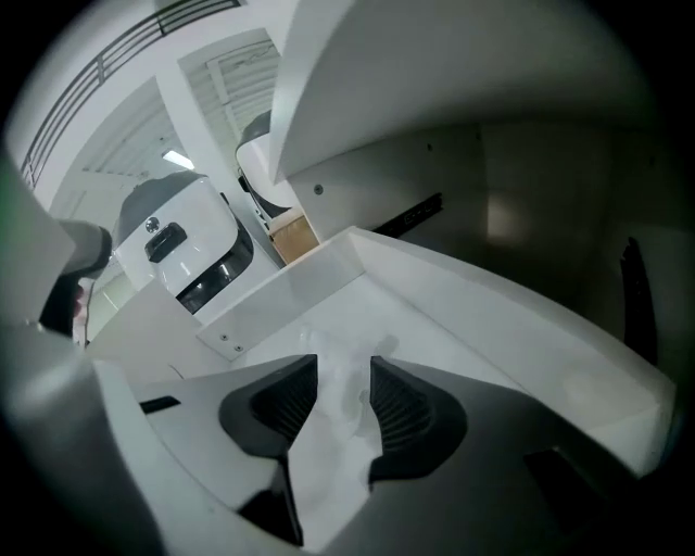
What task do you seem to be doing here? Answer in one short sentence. I seem to be reaching into an open drawer with my gripper.
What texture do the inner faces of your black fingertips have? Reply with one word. Ridged
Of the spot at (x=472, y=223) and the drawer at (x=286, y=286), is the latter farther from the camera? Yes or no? no
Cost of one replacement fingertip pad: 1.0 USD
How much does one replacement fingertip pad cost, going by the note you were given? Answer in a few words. 1.0 USD
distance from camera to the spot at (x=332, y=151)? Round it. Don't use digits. seventeen centimetres
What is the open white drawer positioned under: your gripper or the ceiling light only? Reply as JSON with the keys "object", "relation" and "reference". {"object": "open white drawer", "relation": "under", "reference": "gripper"}
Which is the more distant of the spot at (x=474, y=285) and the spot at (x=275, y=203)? the spot at (x=275, y=203)
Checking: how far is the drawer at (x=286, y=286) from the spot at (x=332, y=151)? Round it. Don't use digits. nineteen centimetres
